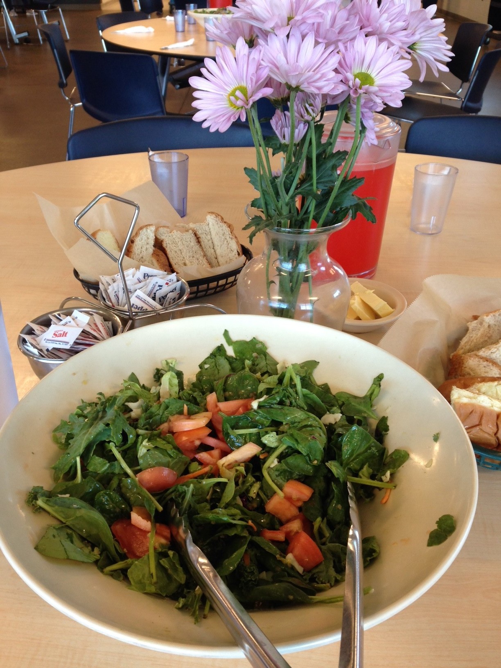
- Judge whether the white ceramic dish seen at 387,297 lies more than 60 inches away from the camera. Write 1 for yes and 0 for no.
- 0
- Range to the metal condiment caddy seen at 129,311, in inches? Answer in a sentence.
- The distance between the camera and the metal condiment caddy seen at 129,311 comes out to 36.4 inches.
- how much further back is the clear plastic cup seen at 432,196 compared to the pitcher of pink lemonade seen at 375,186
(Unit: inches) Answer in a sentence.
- The depth of the clear plastic cup seen at 432,196 exceeds that of the pitcher of pink lemonade seen at 375,186 by 7.6 inches.
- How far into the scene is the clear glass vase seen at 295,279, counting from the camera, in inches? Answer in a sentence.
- Along the camera's viewing axis, the clear glass vase seen at 295,279 is 33.9 inches out.
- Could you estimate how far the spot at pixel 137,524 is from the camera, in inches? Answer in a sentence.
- The spot at pixel 137,524 has a depth from the camera of 28.1 inches.
